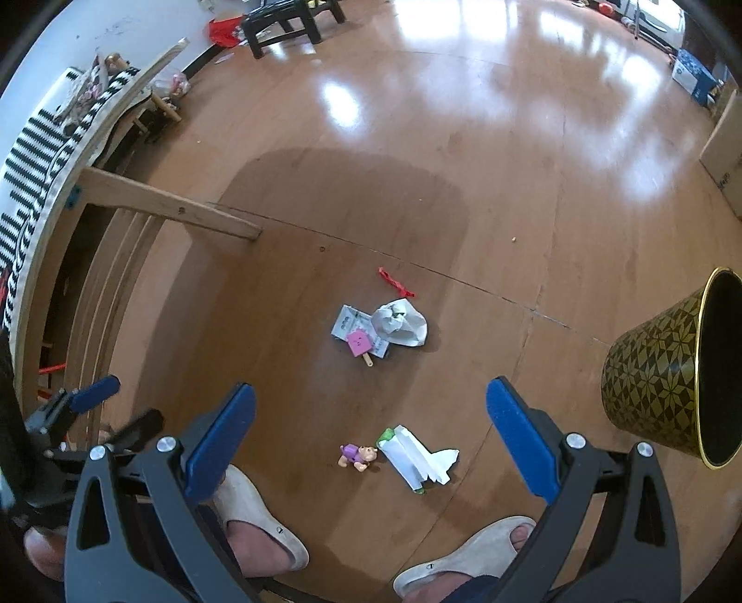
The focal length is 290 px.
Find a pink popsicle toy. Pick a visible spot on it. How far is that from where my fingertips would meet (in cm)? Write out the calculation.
Where the fingertips would meet: pixel (375, 381), depth ≈ 12.9 cm
Pink popsicle toy: pixel (359, 342), depth ≈ 44.5 cm
Forward = object depth − fingertip depth = 44.5 − 12.9 = 31.6 cm
Right of the fingertips ≈ -2.2 cm
Down from the fingertips ≈ 2.5 cm
Distance = √(forward² + right² + down²) = √(31.6² + (-2.2)² + 2.5²) = 31.8 cm
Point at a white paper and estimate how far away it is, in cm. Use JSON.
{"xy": [418, 465], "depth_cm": 37.1}
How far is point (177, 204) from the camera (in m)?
0.38
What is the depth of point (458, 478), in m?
0.38
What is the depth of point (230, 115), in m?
0.83
